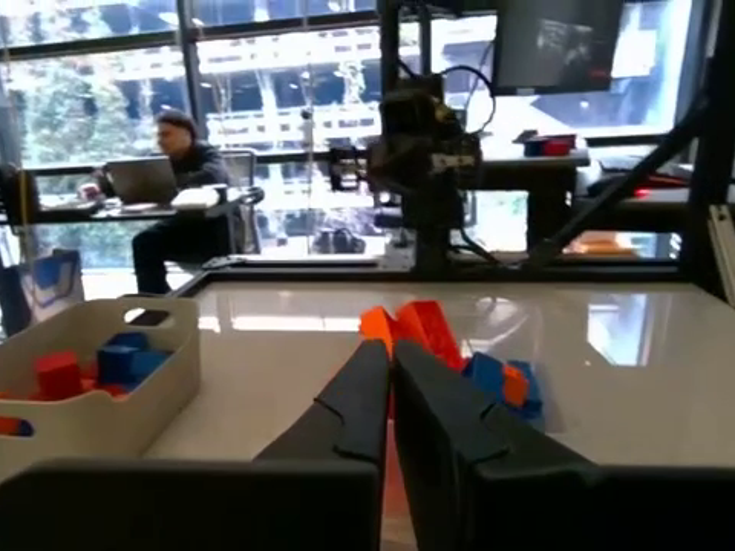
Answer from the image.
**Please compute the straight-line distance between the spot at <679, 224> and the spot at <441, 150>. Measure in centimetres. Round it.**
64cm.

**Estimate the real-world distance between the spot at <357, 297> and the spot at <23, 285>. Measure in centimetres. Round it.**
260cm.

**What's the distance from my viewpoint to the spot at <331, 228> (centimetres)? Round it.**
330cm.

